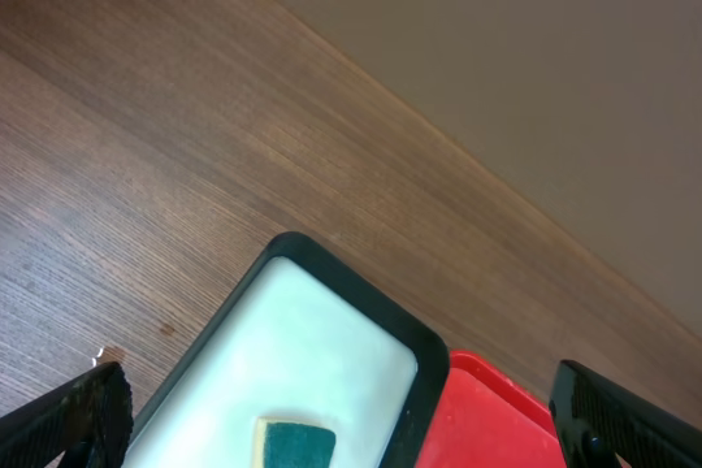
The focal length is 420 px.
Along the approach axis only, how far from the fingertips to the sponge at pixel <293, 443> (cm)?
12.7 centimeters.
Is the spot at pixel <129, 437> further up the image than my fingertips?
No.
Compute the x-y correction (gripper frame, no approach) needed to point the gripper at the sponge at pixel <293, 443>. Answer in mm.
33 millimeters to the left, 186 millimeters down.
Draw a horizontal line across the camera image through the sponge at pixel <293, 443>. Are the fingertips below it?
No.
